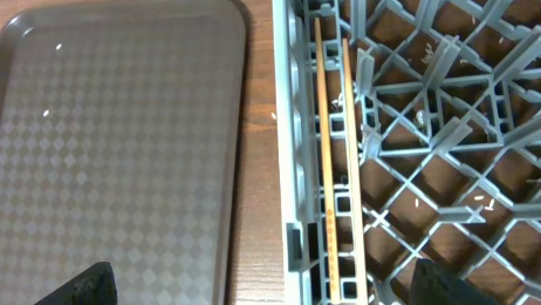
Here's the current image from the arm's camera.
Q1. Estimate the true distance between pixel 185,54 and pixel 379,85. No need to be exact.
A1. roughly 193 millimetres

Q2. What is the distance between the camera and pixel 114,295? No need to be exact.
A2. I'd say 93 millimetres.

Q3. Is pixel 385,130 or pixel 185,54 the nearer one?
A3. Pixel 385,130 is nearer.

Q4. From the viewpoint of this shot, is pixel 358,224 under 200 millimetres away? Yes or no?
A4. no

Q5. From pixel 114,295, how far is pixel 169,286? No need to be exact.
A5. It comes to 273 millimetres.

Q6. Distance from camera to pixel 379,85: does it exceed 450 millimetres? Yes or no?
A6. no

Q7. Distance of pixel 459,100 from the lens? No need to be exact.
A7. 298 millimetres from the camera.

